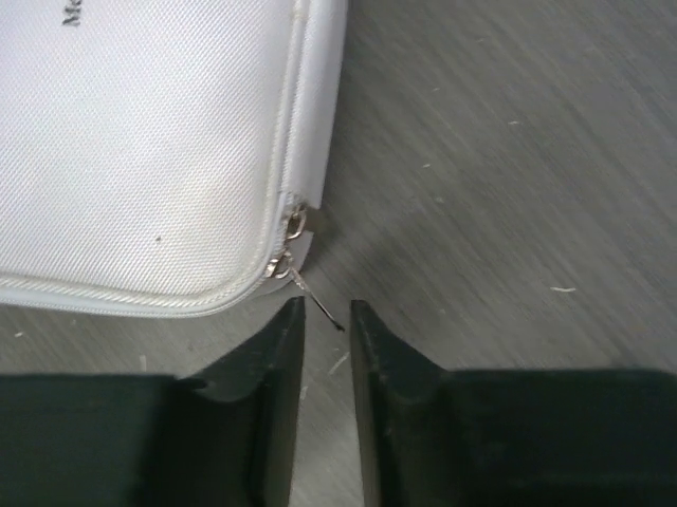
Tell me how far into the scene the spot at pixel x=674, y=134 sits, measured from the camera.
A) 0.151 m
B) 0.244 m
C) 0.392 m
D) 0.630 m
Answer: B
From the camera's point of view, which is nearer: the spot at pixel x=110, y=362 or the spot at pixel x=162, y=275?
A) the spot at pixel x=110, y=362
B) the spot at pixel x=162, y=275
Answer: B
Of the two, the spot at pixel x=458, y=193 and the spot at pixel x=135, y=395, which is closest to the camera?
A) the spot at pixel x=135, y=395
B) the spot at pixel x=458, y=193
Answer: A
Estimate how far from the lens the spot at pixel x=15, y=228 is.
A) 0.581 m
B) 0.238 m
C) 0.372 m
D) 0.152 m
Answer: D
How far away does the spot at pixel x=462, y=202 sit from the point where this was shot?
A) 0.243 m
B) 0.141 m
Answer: A
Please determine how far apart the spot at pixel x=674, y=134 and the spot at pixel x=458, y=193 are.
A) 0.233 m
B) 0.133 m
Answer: B
